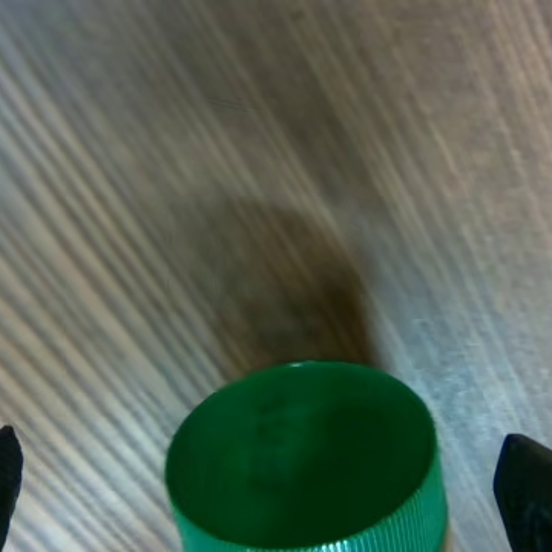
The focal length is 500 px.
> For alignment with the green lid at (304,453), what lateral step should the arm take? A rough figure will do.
Right 1 cm
